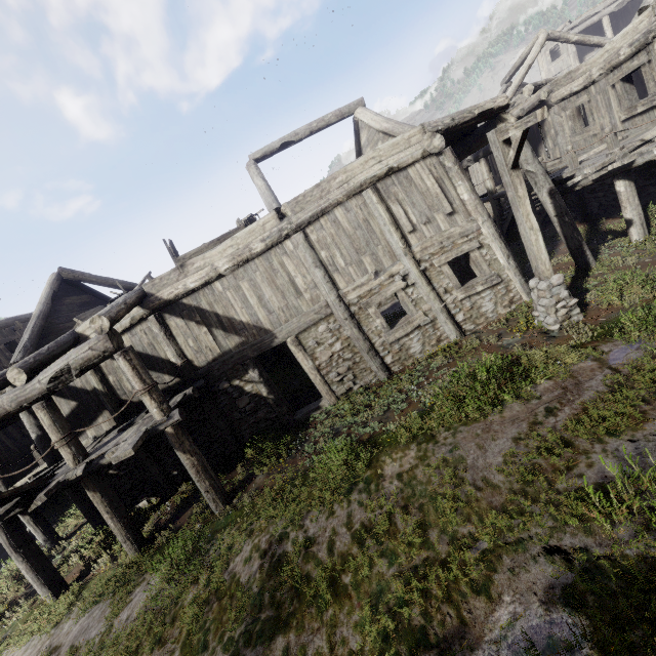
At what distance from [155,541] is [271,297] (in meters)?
6.74

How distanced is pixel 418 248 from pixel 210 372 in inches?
279

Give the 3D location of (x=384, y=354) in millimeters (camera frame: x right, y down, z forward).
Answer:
(1718, 789, 9906)

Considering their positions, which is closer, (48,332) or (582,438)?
(582,438)

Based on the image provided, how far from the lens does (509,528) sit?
14.0 ft

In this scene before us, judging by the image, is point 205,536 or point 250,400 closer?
point 205,536

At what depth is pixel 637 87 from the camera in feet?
62.2

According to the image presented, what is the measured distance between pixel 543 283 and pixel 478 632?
696cm

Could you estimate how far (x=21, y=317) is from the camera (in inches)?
660

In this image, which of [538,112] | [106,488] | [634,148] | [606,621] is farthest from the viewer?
[634,148]

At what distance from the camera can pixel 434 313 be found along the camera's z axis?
974 centimetres

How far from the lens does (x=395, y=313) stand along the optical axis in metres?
17.1

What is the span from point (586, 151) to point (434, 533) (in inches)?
612

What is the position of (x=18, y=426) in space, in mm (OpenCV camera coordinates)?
(-12962, 4149, 13758)

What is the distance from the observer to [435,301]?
965cm

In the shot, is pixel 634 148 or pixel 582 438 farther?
pixel 634 148

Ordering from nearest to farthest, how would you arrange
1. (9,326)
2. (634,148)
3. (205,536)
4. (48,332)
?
(205,536), (634,148), (48,332), (9,326)

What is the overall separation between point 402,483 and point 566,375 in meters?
3.66

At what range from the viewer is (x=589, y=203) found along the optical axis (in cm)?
1388

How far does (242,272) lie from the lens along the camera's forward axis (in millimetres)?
9438

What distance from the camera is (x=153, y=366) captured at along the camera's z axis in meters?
9.60

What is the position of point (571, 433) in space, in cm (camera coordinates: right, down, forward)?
(378, 163, 510)

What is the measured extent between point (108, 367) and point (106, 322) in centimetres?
315
